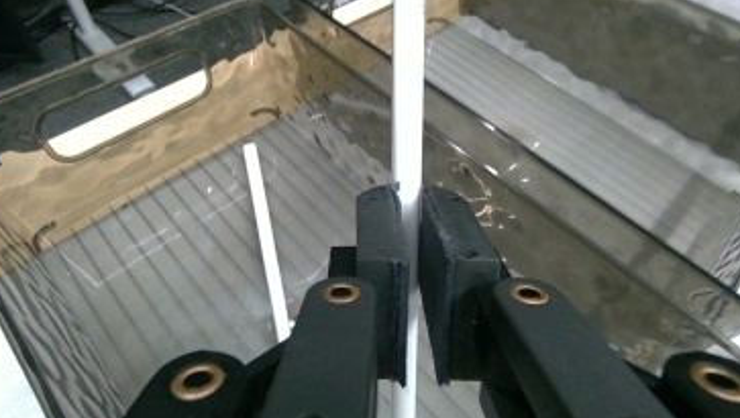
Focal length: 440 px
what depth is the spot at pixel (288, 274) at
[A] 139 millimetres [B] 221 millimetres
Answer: B
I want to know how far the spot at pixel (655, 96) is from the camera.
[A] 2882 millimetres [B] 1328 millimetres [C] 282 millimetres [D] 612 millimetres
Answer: C
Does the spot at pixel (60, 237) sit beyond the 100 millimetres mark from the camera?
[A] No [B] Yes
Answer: B
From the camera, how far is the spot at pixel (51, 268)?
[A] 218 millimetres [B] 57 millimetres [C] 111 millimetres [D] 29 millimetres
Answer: A
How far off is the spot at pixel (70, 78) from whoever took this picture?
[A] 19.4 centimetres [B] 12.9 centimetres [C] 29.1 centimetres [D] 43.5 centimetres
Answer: A
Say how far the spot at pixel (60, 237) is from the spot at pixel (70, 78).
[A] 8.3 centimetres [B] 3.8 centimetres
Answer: A
